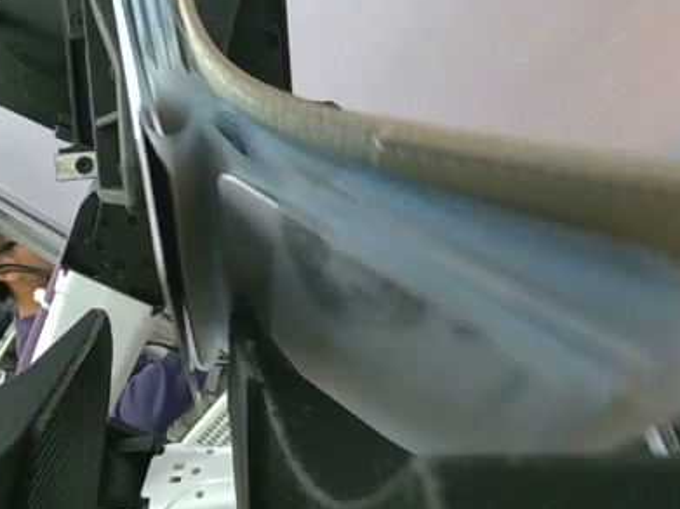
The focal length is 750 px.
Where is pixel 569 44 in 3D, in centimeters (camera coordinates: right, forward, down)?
(17.8, 63.0, -16.7)

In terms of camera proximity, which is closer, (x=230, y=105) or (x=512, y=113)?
(x=230, y=105)

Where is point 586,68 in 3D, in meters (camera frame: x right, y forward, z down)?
(0.194, 0.640, -0.150)

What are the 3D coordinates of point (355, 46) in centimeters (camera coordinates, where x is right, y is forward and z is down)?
(1.1, 63.5, -17.5)

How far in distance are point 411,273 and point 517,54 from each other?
0.54 m

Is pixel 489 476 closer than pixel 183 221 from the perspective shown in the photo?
Yes

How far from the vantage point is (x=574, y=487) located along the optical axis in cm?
3.6

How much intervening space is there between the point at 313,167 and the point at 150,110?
0.03 meters

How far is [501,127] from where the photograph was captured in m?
0.67

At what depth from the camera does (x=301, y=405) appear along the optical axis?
9.7cm

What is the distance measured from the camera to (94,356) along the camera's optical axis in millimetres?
118

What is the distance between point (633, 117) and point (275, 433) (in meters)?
0.64

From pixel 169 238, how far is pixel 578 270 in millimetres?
72

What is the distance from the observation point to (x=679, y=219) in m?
0.12

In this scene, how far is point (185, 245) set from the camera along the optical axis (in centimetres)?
14.3

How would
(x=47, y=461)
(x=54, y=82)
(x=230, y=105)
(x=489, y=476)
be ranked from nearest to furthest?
1. (x=489, y=476)
2. (x=47, y=461)
3. (x=230, y=105)
4. (x=54, y=82)

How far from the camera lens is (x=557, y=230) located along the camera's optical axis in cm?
12.3

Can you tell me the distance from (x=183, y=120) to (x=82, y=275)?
0.24 meters

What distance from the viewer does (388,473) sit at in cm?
7.5

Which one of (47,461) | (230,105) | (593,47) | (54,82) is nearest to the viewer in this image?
(47,461)

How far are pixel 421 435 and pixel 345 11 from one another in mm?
522

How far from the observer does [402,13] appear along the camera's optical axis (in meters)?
0.62
